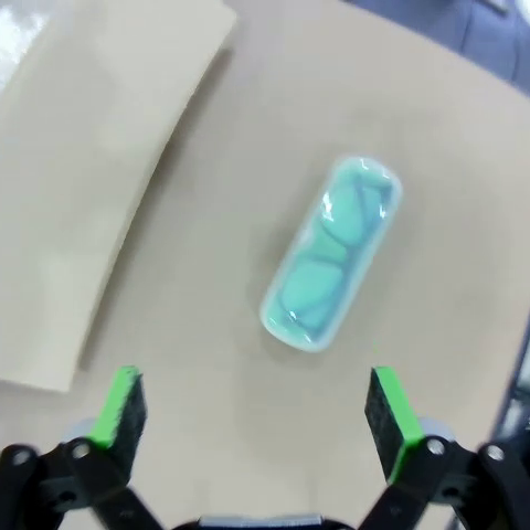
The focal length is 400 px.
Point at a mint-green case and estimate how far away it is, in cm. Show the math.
Pixel: (318, 278)
Edge pixels: (286, 343), (377, 161)
Size in pixels = √((377 - 286)² + (343 - 161)²) = 203 px
True size ≈ 16.5 cm
Distance from the camera = focal length × true size / size in pixels = 400 × 16.5 / 203 = 32.5 cm
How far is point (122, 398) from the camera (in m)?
0.12
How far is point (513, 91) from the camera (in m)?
0.36
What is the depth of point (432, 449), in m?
0.09
